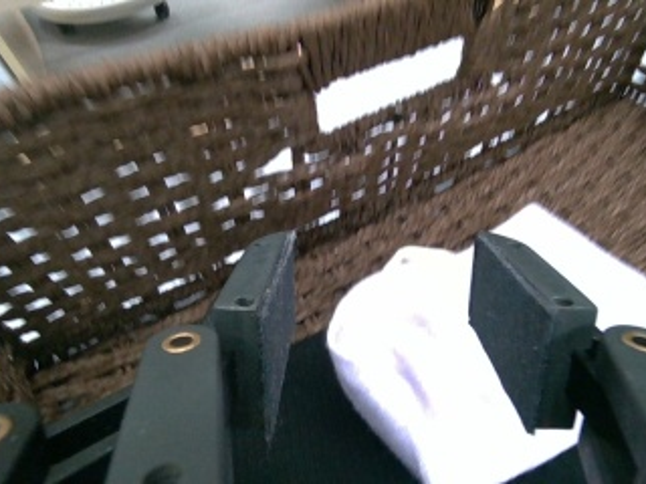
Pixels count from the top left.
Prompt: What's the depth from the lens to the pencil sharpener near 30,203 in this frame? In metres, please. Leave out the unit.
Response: No pencil sharpener visible

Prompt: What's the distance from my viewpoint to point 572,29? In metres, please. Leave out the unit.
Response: 0.216

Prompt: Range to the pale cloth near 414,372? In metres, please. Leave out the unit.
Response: 0.144

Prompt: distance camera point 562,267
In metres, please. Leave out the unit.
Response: 0.155

